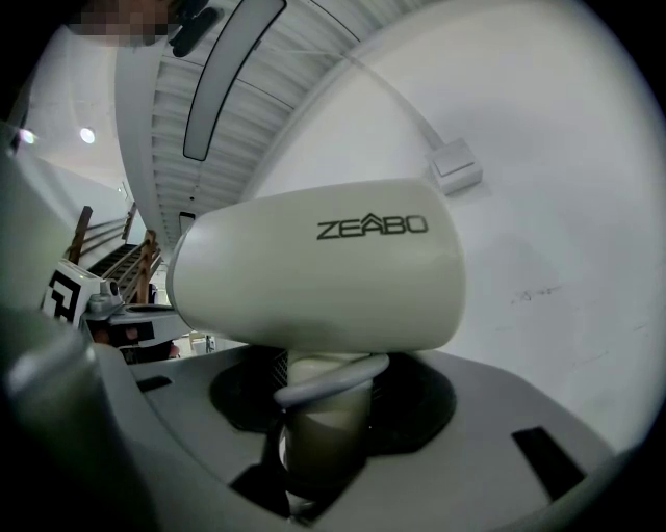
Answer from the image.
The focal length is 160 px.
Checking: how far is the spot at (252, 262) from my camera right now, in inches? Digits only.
2.5

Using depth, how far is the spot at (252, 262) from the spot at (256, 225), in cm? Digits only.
1.8

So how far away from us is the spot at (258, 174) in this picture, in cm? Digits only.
129.2

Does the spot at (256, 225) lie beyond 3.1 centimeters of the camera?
Yes

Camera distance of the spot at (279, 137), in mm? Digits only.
1039

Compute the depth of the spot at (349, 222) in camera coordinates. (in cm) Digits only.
6.1

